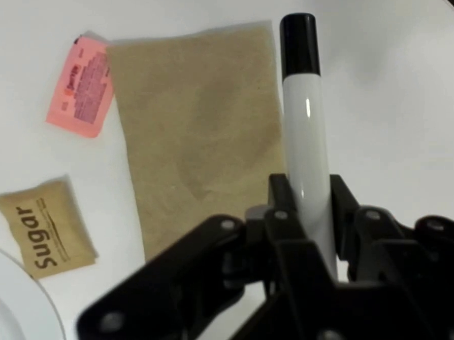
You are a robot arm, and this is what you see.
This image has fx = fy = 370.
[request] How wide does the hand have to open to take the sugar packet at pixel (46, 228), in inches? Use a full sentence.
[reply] To grasp the sugar packet at pixel (46, 228), the gripper must open about 2 in.
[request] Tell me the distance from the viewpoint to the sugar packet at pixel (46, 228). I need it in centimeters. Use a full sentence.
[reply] The sugar packet at pixel (46, 228) is at a depth of 25 cm.
